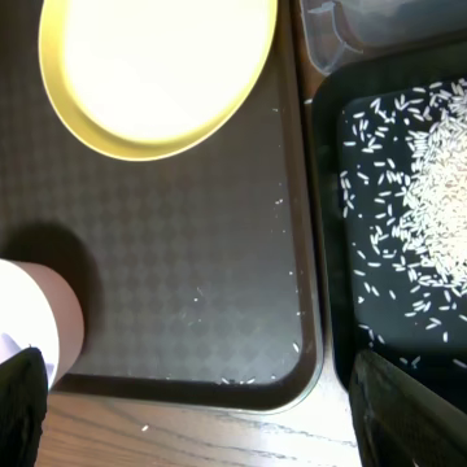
What lateral offset do the fingertips have to make up to be aligned with the yellow plate located at column 152, row 62, in centimeters?
Left 3.1cm

How far should the end effector advance along its axis to be level with the yellow plate located at column 152, row 62, in centimeters?
About 25.5cm

